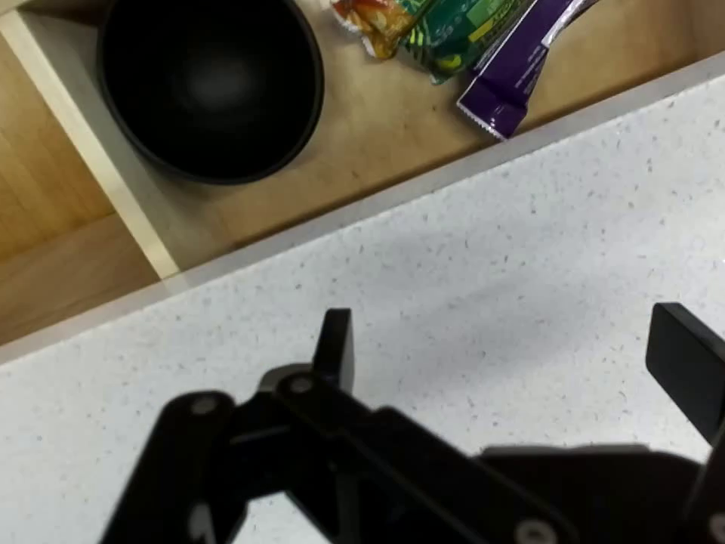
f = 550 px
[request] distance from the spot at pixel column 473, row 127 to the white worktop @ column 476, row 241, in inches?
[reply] 6.2in
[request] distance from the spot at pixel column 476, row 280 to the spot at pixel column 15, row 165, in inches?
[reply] 45.8in
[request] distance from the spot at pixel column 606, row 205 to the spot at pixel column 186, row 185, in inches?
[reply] 10.4in
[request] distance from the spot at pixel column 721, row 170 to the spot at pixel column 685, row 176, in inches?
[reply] 0.6in
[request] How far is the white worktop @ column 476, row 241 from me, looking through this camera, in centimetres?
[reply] 24.1cm
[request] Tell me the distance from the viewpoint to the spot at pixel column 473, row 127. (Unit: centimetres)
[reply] 37.0cm
